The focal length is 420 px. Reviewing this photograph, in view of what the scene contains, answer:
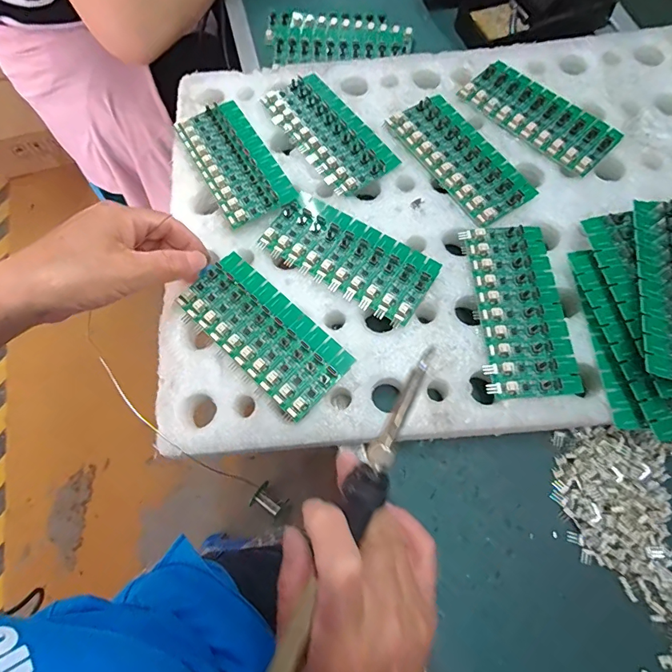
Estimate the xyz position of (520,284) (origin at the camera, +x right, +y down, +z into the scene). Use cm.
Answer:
(14.2, -4.0, 32.6)

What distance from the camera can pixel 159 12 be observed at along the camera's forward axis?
0.47 meters

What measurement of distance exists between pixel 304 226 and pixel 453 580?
11.31 inches

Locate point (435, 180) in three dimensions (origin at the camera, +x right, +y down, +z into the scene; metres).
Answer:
(0.086, -0.134, 0.363)

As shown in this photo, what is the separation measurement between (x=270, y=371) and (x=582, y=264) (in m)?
0.25

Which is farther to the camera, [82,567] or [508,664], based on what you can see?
[82,567]

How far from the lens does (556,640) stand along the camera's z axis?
0.920 feet

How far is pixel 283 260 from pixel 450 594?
0.892ft

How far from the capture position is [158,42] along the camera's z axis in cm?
50.0

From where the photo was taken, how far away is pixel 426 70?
0.42m

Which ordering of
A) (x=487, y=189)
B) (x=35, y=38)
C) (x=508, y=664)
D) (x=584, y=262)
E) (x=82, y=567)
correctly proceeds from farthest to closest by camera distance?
(x=82, y=567) → (x=35, y=38) → (x=487, y=189) → (x=584, y=262) → (x=508, y=664)

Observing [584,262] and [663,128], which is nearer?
[584,262]

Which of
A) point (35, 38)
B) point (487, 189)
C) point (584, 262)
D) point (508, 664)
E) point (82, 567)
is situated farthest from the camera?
point (82, 567)

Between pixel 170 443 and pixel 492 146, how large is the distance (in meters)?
0.36

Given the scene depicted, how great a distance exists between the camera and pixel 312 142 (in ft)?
1.25

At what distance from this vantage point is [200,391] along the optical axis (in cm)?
31.6

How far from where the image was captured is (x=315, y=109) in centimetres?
39.3

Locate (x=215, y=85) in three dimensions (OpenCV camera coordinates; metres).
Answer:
(-0.119, -0.248, 0.420)

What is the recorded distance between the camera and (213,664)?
310 millimetres

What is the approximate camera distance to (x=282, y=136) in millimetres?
390

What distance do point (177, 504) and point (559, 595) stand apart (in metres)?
0.93

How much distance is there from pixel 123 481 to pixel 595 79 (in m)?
1.18

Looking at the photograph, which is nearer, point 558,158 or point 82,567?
point 558,158
